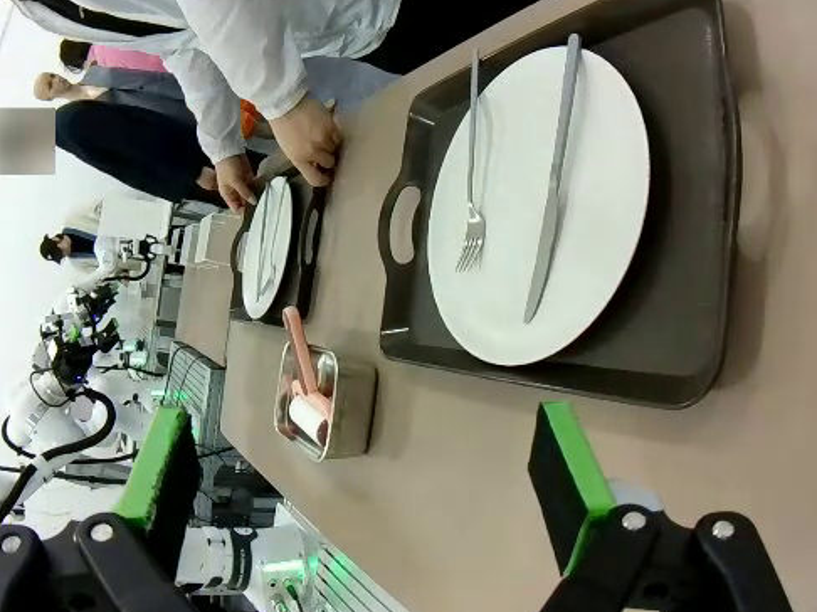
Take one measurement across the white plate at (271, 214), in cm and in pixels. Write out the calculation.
Physical span ~ 25.6 cm
Edge pixels: (255, 318), (278, 178)
Apparent span = sqrt((278 - 255)**2 + (318 - 178)**2) = 142 px
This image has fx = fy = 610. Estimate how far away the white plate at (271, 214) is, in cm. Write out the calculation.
Depth = focal length * physical span / apparent span = 610 * 25.6 / 142 = 110.0 cm
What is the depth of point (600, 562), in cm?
9.0
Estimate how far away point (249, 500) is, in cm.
251.8
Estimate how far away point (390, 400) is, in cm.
64.3
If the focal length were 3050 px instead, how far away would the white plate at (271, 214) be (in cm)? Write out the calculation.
Depth = focal length * physical span / apparent span = 3050 * 25.6 / 142 = 549.9 cm
